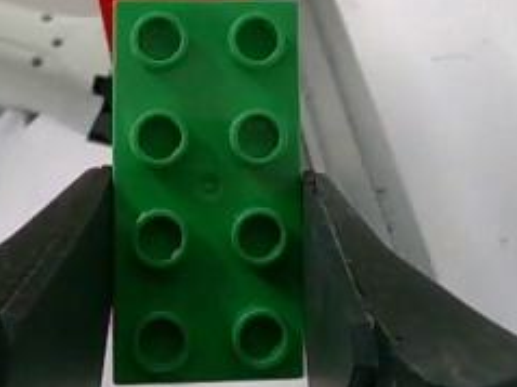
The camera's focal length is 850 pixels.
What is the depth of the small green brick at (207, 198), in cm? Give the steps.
Physical size ≈ 6.1 cm
Endpoints: (207, 1), (207, 379)
Size in pixels = 379 − 1 = 378 px
Depth = focal length × physical size / size in pixels = 850 × 6.1 / 378 = 13.7 cm
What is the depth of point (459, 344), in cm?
7.5
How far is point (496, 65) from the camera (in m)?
0.537
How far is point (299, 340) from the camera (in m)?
0.134
